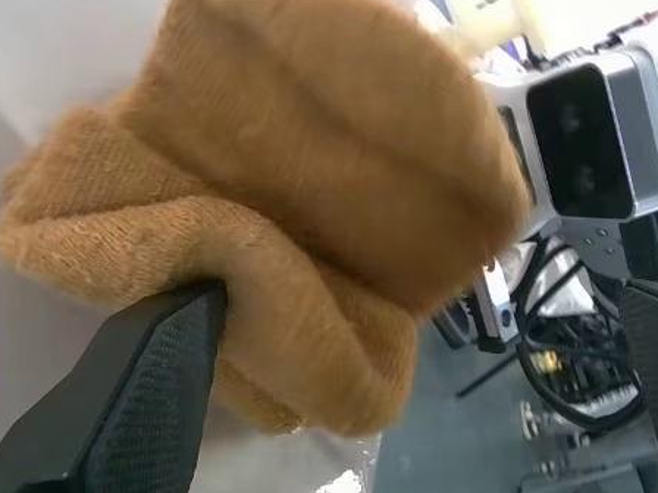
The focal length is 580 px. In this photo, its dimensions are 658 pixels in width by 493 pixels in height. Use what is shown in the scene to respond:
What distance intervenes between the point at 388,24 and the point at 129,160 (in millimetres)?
52

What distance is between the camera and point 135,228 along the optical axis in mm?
94

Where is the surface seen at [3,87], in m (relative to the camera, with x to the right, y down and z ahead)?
(-0.063, -0.031, 0.117)

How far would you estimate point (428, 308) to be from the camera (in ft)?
0.402

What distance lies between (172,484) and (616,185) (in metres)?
0.117

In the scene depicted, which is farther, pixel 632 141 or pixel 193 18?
pixel 632 141

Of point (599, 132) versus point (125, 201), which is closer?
point (125, 201)

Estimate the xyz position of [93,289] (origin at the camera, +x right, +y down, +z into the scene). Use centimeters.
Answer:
(-3.7, 0.7, 9.3)

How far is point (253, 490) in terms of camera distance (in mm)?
135

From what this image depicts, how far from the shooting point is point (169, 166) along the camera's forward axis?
110 mm

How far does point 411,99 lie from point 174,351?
5.5cm

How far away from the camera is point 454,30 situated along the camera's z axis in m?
0.418

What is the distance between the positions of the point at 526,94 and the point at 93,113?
0.387 ft

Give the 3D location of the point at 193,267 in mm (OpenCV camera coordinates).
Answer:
(-22, 3, 96)

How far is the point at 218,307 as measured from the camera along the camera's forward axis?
9.7 centimetres

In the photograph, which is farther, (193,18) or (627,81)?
(627,81)

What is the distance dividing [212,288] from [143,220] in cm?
1.5

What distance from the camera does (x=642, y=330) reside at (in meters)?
0.090

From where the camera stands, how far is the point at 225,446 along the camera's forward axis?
0.132 metres

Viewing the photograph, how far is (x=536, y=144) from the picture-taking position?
16.5 cm

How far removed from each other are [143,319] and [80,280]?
0.022 meters
